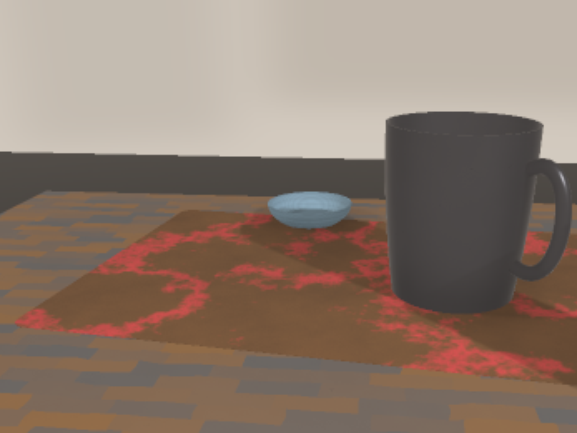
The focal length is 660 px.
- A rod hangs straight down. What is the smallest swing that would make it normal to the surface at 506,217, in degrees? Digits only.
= 87
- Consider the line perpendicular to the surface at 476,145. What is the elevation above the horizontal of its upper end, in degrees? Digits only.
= 0
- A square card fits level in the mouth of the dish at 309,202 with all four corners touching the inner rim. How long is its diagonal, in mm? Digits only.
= 74
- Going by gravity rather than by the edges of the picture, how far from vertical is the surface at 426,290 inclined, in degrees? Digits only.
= 7
